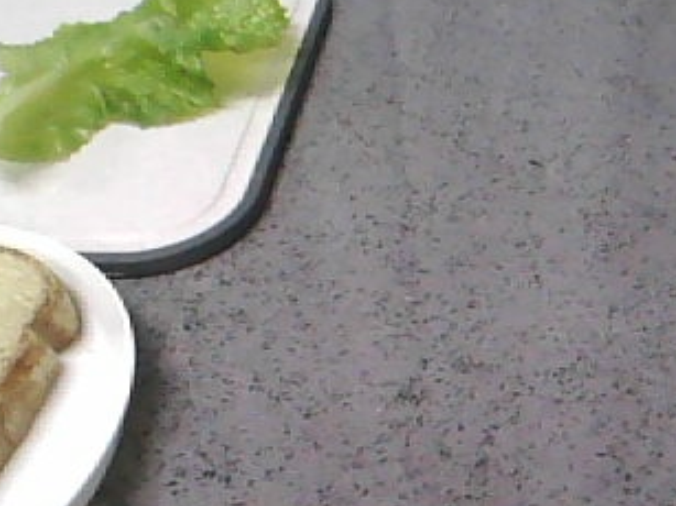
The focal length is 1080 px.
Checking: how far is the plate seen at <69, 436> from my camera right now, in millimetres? approximately 328 mm
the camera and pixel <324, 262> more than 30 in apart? no
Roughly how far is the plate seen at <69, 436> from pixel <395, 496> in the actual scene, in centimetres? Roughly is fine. approximately 10 cm
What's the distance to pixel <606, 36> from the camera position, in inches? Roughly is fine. approximately 20 in
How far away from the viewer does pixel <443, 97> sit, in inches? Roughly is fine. approximately 19 in
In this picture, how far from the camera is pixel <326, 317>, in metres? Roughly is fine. approximately 0.37 m
